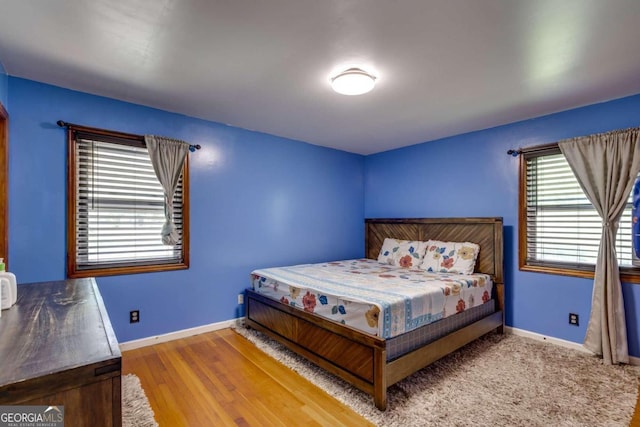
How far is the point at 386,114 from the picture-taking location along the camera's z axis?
10.6 ft

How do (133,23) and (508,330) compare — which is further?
(508,330)

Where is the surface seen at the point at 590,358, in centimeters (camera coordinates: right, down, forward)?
(245, 131, 276)

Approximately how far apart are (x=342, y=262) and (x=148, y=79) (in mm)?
3093

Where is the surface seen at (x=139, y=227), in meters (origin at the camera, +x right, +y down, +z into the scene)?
(-1.80, 0.14, 3.05)

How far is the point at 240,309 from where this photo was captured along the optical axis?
367 centimetres

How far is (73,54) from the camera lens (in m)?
2.09

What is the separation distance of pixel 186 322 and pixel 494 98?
149 inches

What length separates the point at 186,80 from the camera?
246 cm

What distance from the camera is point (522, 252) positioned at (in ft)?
11.0

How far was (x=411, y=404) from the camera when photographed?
6.87 ft

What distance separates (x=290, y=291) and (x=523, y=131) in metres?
3.05

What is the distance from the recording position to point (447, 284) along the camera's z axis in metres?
2.85

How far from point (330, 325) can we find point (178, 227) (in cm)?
193

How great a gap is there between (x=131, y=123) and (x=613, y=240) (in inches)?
181

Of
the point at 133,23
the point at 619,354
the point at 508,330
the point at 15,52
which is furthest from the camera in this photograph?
the point at 508,330

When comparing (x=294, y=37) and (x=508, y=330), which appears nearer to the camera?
(x=294, y=37)

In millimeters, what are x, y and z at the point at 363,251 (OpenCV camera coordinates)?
(728, 636, 5105)

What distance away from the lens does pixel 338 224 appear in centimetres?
477

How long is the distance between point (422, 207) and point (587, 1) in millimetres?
2952

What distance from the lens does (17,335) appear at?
45.4 inches

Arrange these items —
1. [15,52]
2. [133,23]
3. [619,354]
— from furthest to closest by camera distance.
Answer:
[619,354], [15,52], [133,23]
